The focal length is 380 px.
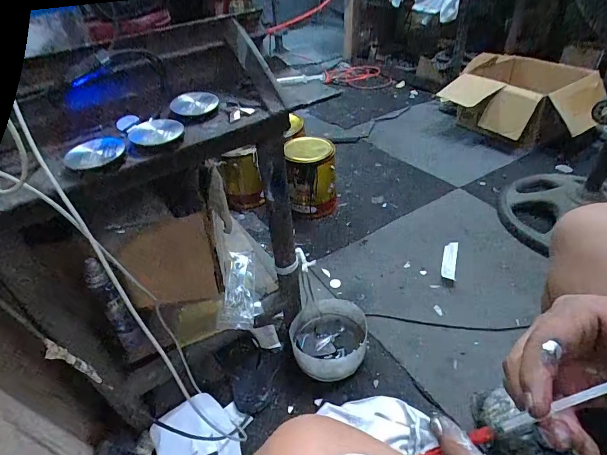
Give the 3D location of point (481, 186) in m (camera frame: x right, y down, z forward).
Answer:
(0.586, -0.136, 1.240)

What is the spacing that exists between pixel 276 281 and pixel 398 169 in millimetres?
788

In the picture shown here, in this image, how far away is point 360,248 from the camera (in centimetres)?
105.3

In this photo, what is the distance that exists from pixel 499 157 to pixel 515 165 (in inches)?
9.92

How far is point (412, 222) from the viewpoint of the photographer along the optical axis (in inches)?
44.07

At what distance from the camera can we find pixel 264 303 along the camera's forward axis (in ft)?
2.467

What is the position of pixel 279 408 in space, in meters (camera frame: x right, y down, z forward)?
(-0.046, 0.350, 0.727)

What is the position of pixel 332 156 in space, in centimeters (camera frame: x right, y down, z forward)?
(8.4, -20.6, 108.5)

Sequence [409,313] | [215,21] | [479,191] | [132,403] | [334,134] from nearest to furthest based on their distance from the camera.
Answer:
[215,21] < [132,403] < [409,313] < [479,191] < [334,134]

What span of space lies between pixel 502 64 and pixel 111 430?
1.862 metres

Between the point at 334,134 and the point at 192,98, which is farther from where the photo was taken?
the point at 334,134

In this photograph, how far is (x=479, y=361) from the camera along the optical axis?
0.777 metres

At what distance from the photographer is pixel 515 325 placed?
83.7cm

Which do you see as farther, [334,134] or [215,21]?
[334,134]

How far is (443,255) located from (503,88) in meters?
0.841

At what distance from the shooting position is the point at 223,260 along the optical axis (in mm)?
807

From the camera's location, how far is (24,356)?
55.0 cm

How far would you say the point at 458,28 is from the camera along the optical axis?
2.216m

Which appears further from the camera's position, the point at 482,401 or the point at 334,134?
the point at 334,134

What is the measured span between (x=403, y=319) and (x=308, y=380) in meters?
0.261

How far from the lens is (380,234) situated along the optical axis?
3.546ft

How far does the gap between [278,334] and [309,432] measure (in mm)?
555

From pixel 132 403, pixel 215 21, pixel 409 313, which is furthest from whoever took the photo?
pixel 409 313
